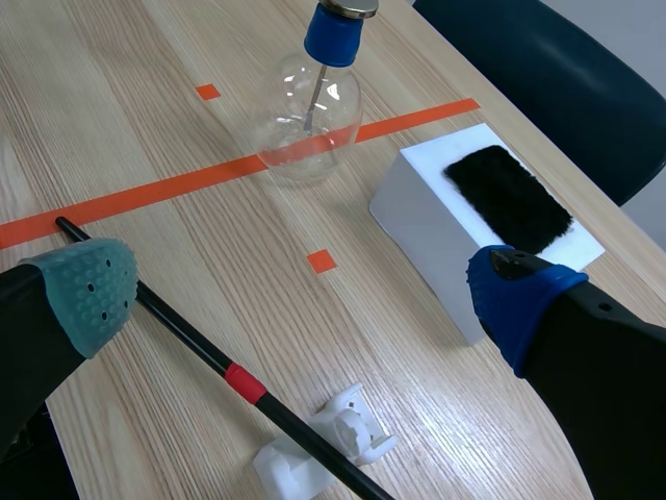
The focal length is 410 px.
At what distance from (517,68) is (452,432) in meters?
0.54

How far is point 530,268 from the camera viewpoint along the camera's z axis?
0.09 meters

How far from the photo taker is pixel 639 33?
0.71 meters

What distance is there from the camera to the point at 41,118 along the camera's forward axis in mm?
339

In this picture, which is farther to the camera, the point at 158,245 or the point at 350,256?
the point at 350,256

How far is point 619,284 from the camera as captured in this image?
1.424 feet

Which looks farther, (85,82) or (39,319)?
(85,82)

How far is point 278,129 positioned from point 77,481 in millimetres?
270

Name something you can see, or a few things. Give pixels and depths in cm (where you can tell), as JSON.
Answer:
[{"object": "white box", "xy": [437, 223], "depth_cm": 32.3}, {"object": "red band", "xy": [246, 384]}, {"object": "white stand", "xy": [350, 430], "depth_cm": 22.4}]

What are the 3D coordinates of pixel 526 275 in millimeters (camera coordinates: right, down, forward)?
(42, 6, 91)

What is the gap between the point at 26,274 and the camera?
0.08 m

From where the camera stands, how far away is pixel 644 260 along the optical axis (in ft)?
1.53

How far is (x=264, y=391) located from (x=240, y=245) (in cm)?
12.7

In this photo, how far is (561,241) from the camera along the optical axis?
1.030ft

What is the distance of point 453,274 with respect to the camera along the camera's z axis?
329 mm

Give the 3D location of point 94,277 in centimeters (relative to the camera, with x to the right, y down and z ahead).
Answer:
(-5.7, 0.7, 9.4)

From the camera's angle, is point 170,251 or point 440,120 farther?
point 440,120

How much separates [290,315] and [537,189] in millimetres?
226
